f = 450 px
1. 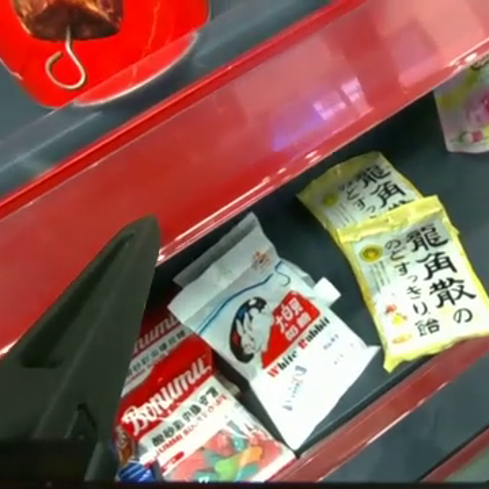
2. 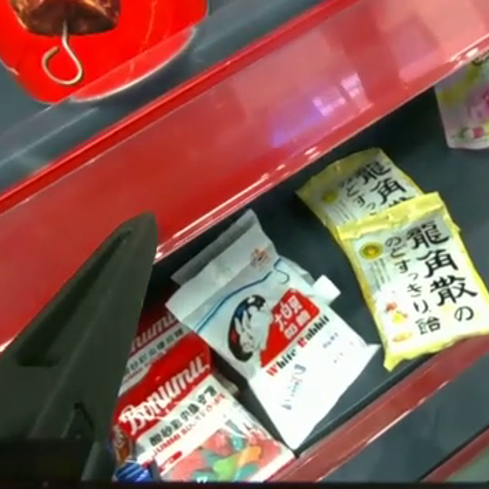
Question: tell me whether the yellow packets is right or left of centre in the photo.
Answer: right

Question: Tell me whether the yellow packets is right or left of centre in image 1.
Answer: right

